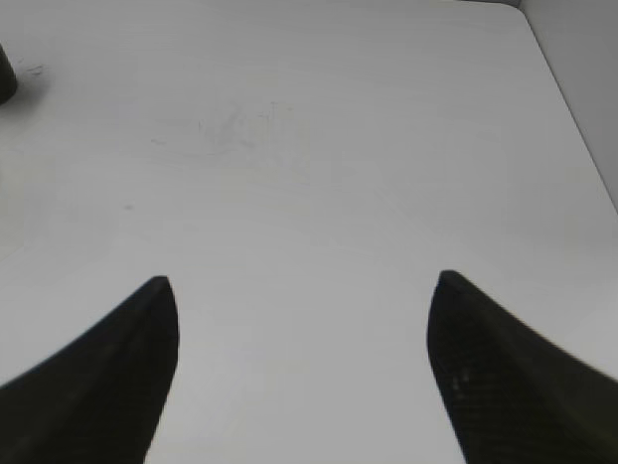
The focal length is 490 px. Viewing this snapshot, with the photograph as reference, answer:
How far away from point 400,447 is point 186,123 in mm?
327

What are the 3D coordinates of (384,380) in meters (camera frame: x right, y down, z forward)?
(0.050, 0.099, 0.331)

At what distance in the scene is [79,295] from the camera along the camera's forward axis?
1.157 feet

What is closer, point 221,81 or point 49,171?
point 49,171

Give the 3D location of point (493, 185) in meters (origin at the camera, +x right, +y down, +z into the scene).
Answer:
(0.165, -0.042, 0.435)

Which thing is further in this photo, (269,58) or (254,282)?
(269,58)

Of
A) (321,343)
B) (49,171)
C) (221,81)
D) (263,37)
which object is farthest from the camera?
(263,37)

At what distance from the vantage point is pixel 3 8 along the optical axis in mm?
544

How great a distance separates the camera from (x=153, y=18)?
0.551 metres

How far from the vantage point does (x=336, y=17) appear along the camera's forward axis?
0.576 meters

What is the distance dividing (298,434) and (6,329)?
0.208m

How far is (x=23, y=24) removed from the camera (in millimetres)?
528

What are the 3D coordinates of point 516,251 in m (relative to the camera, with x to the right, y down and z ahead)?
(0.167, 0.016, 0.396)

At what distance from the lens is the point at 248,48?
1.738 ft

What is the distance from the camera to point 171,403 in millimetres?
315

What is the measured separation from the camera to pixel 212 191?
41.3cm

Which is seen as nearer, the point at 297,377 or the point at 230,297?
the point at 297,377

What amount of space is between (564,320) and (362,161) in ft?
0.677

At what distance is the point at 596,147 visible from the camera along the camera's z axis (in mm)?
460

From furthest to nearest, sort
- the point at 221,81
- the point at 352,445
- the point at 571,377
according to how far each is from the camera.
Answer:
1. the point at 221,81
2. the point at 352,445
3. the point at 571,377

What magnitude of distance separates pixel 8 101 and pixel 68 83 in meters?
0.055

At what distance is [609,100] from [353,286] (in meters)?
0.300

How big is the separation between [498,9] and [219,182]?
437 millimetres
